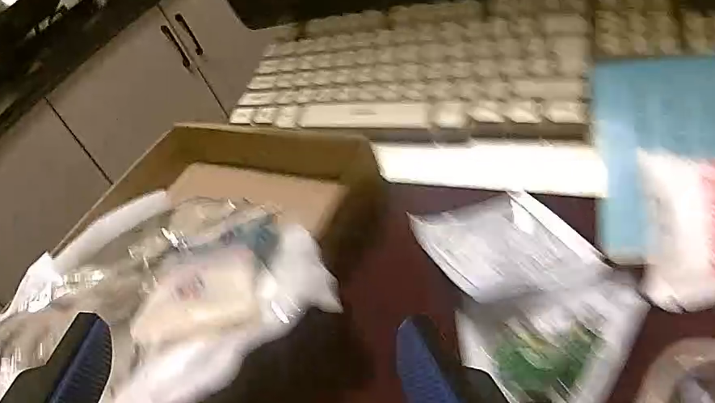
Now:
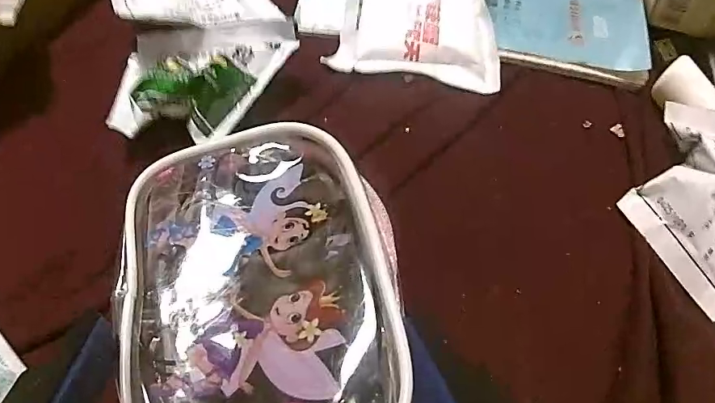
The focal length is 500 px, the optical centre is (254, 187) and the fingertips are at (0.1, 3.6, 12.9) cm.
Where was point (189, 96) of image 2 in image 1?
[557, 376]
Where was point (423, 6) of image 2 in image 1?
out of view
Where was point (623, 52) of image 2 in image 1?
out of view
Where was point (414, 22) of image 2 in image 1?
[714, 238]
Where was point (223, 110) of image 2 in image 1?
[585, 381]
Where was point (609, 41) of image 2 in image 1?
out of view
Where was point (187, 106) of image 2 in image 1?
[558, 387]
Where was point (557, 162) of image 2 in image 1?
out of view
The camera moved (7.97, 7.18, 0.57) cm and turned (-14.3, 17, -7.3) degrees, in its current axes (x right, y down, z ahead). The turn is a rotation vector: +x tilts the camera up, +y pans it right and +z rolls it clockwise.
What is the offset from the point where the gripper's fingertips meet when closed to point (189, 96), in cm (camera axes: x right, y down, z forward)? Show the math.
In image 1: (557, 376)
Lens distortion: too large to triangulate
Depth ~ 18.6 cm
Right of the camera = (x - centre x) * depth / focal length = (189 - 254) * 18.6 / 500 = -2.4 cm
Down from the camera = (y - centre y) * depth / focal length = (96 - 187) * 18.6 / 500 = -3.4 cm
Offset = (right, down, depth) - fingertips = (-2.4, -3.4, 18.6) - (0.1, 3.6, 12.9) = (-2.5, -7.0, 5.7) cm
Would the fingertips close on that exact spot? no
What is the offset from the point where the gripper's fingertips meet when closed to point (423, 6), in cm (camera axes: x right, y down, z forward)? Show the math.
In image 1: out of view, so can't triangulate
Depth ~ 19.4 cm
Right of the camera ~ 7.2 cm
Down from the camera ~ -7.7 cm
Offset = (right, down, depth) - fingertips = (7.2, -7.7, 19.4) - (0.1, 3.6, 12.9) = (7.1, -11.3, 6.5) cm
Would the fingertips close on that exact spot? no
